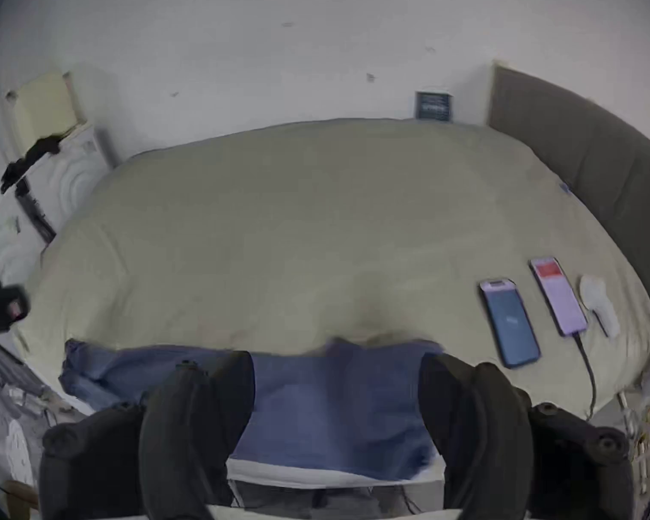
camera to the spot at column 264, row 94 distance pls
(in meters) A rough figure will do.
0.94
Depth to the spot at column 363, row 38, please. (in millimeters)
730
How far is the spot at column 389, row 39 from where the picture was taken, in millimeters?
721
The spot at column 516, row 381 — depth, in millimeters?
242
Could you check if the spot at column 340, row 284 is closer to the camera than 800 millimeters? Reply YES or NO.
YES
